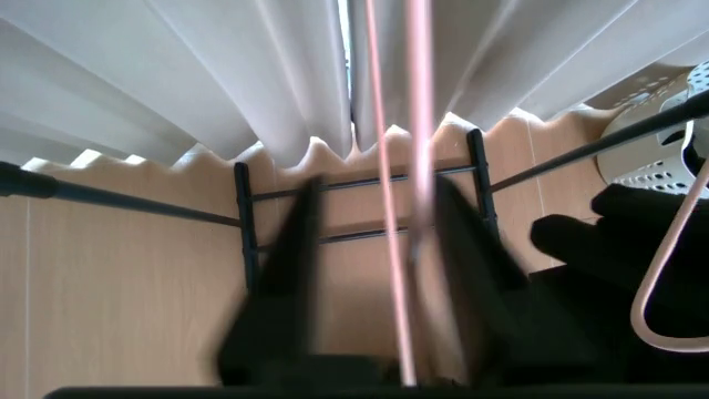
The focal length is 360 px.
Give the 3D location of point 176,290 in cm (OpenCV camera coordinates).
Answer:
(-53.2, 27.6, 109.0)

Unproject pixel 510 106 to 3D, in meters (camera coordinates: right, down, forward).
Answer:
(0.399, -0.235, 0.901)

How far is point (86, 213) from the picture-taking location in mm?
1130

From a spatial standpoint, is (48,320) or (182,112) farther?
(48,320)

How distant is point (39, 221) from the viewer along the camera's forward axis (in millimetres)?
1130

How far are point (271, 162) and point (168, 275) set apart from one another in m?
0.469

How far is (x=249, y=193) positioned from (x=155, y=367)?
58.0cm

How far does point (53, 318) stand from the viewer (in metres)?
1.083

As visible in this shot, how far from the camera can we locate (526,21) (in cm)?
56.7

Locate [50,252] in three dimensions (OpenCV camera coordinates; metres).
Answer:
(-0.941, 0.162, 1.114)

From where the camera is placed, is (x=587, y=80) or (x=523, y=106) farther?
(x=523, y=106)

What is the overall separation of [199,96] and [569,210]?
1.082 metres

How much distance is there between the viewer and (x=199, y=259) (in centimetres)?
110.5

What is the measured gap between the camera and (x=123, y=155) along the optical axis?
1.062 meters

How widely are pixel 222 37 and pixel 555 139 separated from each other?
1044mm

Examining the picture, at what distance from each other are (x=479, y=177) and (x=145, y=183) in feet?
3.433

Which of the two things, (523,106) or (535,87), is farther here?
(523,106)

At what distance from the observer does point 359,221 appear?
1.106 m

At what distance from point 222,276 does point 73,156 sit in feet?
1.924

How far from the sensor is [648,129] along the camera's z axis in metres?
0.435

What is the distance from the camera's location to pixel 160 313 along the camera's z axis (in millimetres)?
1080
